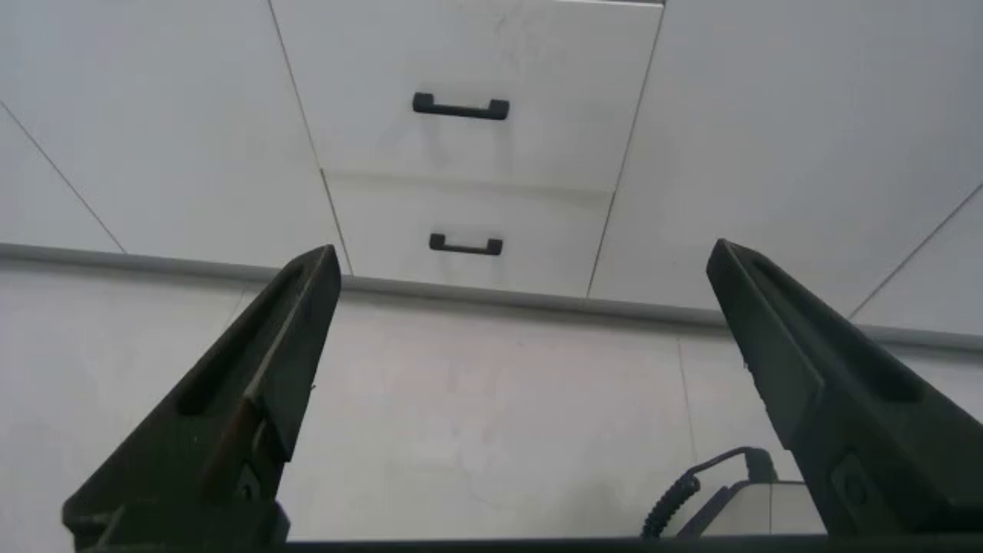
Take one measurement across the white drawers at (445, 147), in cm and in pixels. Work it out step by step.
Physical span ≈ 36.2 cm
Edges: (317, 147), (624, 147)
Span in the image = 624 - 317 = 307 px
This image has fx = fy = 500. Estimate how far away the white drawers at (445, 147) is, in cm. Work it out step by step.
Distance from the camera = focal length · physical span / span in the image = 500 · 36.2 / 307 = 59.0 cm
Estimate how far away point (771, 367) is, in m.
0.10
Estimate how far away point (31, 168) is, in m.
0.68
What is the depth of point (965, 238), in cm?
62.6
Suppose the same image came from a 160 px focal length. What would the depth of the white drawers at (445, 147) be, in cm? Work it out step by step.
Distance from the camera = focal length · physical span / span in the image = 160 · 36.2 / 307 = 18.9 cm
